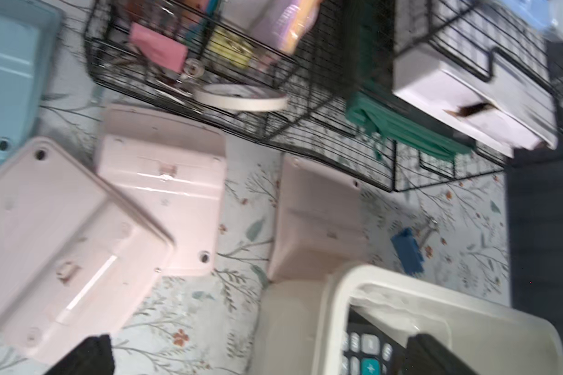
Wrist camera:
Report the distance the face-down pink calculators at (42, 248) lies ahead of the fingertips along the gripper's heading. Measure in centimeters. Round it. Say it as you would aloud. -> Twelve centimetres.
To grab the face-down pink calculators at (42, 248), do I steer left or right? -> Left.
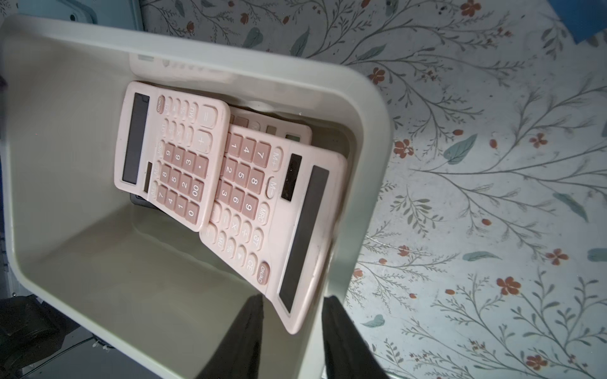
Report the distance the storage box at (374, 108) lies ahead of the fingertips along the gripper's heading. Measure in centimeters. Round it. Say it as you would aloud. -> Four centimetres.
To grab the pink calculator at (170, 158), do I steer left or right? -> Left.
